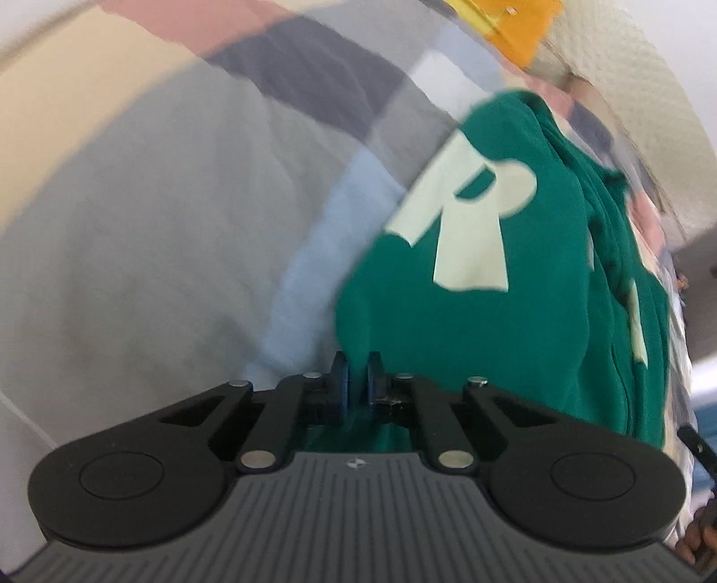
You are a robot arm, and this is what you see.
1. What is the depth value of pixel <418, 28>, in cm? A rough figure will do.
49 cm.
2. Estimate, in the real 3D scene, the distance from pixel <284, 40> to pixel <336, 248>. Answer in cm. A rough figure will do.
25 cm.
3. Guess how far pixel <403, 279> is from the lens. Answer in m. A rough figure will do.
0.19 m.
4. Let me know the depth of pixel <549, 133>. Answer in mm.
405 mm.
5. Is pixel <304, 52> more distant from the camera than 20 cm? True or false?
True.
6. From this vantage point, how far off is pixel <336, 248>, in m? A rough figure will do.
0.20 m.
